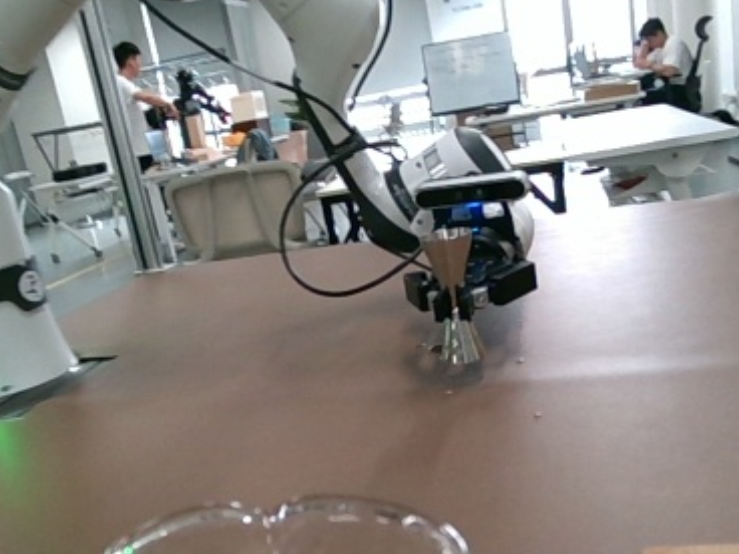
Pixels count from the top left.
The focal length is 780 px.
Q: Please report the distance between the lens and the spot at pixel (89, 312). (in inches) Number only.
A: 50.9
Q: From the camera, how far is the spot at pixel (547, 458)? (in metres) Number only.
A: 0.538
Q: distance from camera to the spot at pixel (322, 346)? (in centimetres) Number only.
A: 89.1
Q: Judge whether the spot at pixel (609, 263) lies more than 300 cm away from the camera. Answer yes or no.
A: no
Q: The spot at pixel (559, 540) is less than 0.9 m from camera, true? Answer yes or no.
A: yes
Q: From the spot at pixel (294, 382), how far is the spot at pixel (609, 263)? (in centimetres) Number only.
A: 47.7
